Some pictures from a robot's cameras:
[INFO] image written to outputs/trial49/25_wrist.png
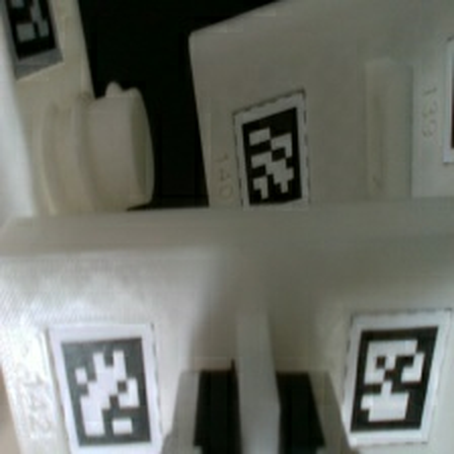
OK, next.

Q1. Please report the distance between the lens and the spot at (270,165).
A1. 11.9 cm

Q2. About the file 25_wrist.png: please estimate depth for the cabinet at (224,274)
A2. 7.2 cm

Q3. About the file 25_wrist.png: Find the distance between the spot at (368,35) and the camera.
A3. 10.8 cm

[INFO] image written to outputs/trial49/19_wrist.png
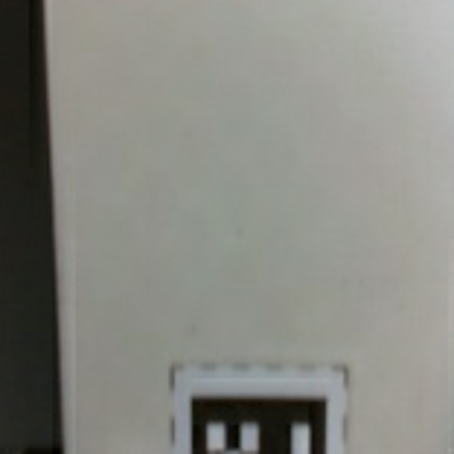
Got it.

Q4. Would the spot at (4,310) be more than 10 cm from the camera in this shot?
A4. Yes

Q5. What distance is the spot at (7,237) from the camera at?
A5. 22.7 cm

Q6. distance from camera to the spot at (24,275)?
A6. 23.0 cm

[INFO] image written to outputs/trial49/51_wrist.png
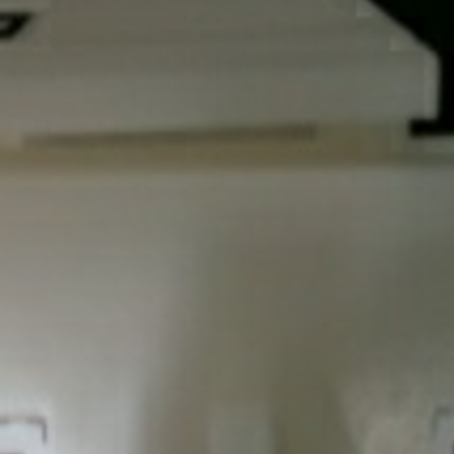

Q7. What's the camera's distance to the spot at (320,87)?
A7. 7.8 cm

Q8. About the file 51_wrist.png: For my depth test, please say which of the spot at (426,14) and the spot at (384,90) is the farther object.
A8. The spot at (426,14)

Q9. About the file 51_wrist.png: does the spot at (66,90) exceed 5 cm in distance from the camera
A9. Yes

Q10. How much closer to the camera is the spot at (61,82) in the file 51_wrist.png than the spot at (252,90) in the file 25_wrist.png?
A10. 3.7 cm

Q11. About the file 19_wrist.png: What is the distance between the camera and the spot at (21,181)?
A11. 22.4 cm

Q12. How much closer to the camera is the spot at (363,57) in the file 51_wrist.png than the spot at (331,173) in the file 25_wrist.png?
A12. 4.0 cm

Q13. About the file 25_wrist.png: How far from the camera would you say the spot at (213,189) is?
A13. 12.1 cm

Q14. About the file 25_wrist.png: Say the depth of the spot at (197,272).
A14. 7.2 cm

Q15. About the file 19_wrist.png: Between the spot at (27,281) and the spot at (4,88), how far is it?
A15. 5.4 cm

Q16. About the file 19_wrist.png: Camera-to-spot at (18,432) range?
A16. 24.0 cm

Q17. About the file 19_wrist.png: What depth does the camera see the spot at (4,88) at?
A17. 21.9 cm

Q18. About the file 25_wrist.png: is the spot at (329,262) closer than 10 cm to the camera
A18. Yes

